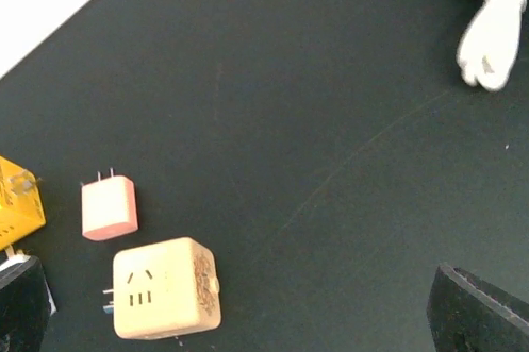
If every pixel's x were replaced by width minus x, which side would the beige cube socket at (166, 288) land on, left or right? right
Suppose the arm on whichever side of the frame is closer handles the pink plug at (109, 207). Is that the right-side arm? no
Relative to the pink plug at (109, 207), is the camera's pointing error a rightward one? yes
